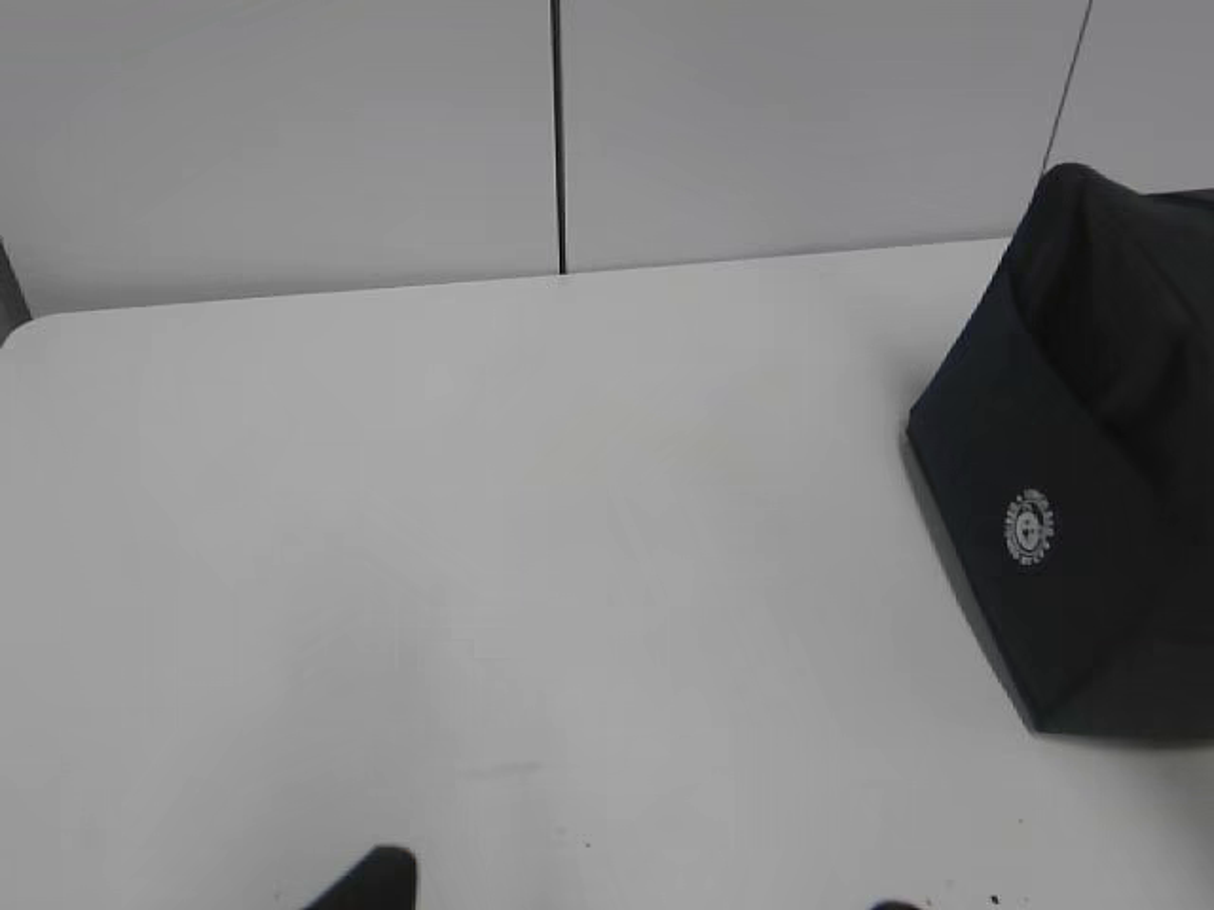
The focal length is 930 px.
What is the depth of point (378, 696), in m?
0.437
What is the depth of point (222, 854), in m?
0.382
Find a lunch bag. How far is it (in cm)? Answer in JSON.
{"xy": [1101, 474], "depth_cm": 37.6}
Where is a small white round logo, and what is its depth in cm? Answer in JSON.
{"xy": [1029, 529], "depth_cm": 41.7}
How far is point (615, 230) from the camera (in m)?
0.695
